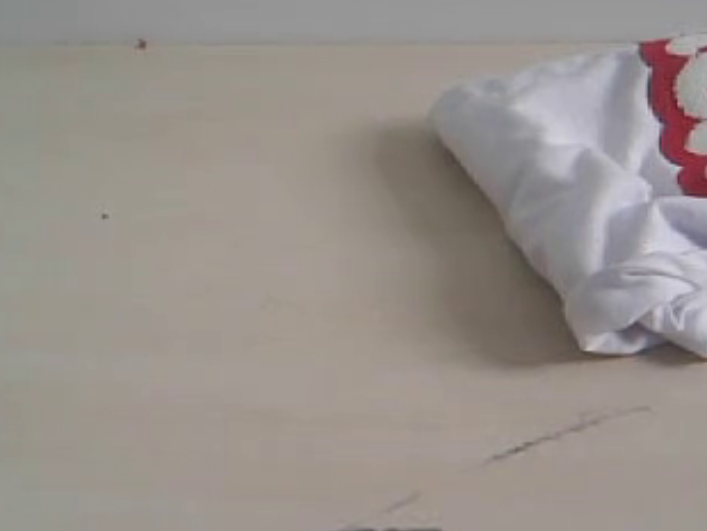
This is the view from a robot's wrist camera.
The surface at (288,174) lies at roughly 55.1 centimetres from the camera.
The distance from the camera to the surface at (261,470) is 38.0 centimetres.
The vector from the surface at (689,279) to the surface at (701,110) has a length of 12.5 centimetres.
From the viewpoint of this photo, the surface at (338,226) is 50.8 centimetres away.
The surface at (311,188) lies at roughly 53.9 centimetres from the camera.
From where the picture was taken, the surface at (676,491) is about 36.1 centimetres away.
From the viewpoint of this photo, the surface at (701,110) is 50.3 centimetres away.
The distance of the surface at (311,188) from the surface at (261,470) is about 19.2 centimetres.
